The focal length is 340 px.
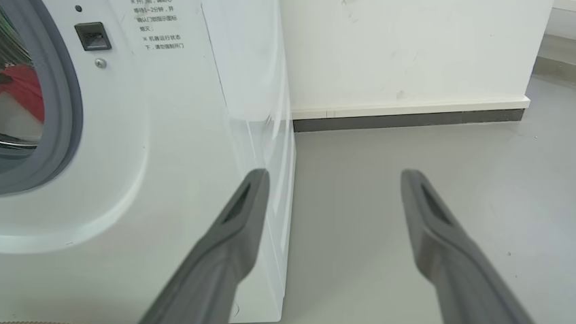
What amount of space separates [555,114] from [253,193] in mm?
1211

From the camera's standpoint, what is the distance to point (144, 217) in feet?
1.303

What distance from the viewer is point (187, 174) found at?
0.352m

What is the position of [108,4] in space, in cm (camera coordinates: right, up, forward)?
(-13.9, 12.3, 27.2)

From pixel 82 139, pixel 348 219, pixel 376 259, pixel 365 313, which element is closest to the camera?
pixel 82 139

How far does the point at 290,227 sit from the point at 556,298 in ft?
1.711

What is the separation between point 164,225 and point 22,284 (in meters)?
0.272

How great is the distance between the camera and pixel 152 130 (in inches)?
12.64

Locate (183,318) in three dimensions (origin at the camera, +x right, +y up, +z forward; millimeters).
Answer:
(-20, -30, 67)

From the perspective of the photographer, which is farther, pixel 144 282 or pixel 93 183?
pixel 144 282

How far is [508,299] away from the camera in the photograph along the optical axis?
61mm

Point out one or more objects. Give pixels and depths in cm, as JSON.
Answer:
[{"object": "washing machine", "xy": [202, 190], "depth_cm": 36.7}]

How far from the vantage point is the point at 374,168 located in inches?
33.72

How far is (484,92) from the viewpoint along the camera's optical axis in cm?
89.2

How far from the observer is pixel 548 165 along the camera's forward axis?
0.785 m

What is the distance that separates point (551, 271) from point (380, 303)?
339mm

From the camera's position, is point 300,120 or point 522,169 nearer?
point 522,169

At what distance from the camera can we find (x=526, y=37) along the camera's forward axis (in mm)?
792
